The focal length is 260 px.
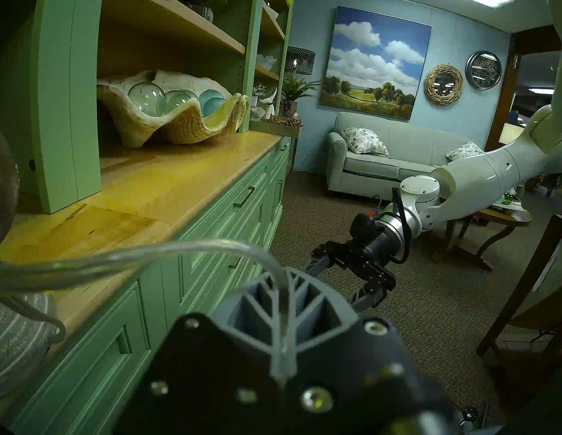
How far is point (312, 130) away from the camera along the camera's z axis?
3327 mm

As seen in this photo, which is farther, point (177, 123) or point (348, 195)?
point (348, 195)

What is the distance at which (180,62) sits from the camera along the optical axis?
99.8cm

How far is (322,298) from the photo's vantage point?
0.095 metres

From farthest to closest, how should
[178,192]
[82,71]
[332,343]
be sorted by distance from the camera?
[178,192] → [82,71] → [332,343]

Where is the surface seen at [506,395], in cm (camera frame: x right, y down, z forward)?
(96.2, 78.1, 87.6)

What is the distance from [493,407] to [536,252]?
2.190 feet

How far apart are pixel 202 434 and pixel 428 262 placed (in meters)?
2.100

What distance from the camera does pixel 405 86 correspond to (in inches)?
116.09

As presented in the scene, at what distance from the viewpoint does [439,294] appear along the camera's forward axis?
1.507m

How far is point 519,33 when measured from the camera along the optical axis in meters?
2.322

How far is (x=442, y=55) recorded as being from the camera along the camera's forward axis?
107.29 inches

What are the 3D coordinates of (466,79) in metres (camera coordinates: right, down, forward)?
(2.308, -1.701, 2.793)

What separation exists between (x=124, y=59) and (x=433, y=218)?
3.073 ft

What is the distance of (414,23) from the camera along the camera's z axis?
2.634 m

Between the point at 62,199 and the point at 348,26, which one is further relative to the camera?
the point at 348,26

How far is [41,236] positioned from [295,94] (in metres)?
2.853
